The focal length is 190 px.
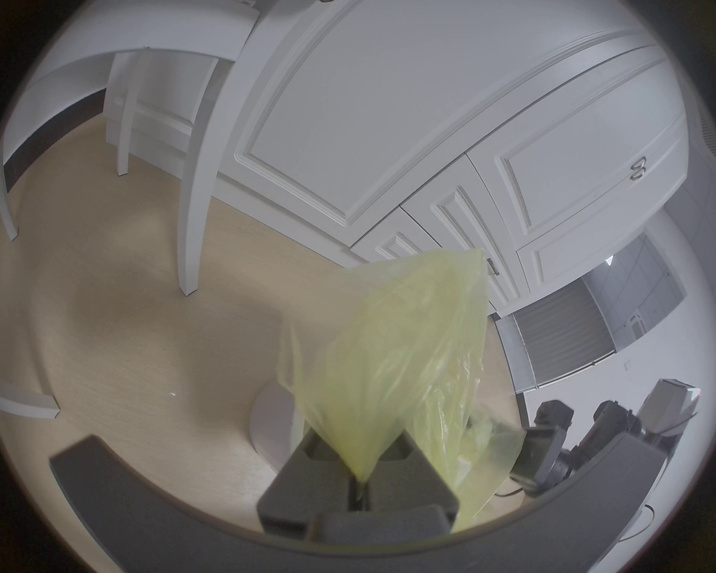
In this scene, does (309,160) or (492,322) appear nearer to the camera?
(309,160)

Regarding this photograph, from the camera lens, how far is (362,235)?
49.5cm

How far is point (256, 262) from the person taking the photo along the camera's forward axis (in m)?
0.408

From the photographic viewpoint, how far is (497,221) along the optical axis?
0.428 metres

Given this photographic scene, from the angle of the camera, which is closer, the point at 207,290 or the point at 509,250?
the point at 207,290

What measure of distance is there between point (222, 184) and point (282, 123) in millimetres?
207

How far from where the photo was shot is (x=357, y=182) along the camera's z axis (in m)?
0.379

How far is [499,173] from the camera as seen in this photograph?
0.329 metres

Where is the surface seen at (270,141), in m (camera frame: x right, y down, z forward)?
(-0.168, -0.280, 0.298)

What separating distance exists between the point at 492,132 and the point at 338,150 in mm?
309

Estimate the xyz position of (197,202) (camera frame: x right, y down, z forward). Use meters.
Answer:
(-0.163, -0.087, 0.152)

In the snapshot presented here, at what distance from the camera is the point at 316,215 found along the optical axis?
0.444m

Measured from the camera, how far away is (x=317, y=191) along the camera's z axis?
39.4 centimetres

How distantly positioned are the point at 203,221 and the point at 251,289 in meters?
0.211

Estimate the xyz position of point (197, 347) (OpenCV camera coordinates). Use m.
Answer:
(-0.263, 0.098, 0.253)

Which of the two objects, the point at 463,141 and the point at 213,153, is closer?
the point at 213,153

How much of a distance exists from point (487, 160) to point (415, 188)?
16.9cm

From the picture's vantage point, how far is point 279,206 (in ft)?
1.400

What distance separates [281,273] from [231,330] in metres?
0.181

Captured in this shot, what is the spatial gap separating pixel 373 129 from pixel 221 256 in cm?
38.8

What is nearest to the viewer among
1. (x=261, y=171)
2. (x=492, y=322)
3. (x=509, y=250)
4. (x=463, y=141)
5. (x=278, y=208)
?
(x=463, y=141)

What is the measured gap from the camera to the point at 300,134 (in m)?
0.293

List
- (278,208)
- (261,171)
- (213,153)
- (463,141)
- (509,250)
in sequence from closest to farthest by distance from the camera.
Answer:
(213,153) < (463,141) < (261,171) < (278,208) < (509,250)
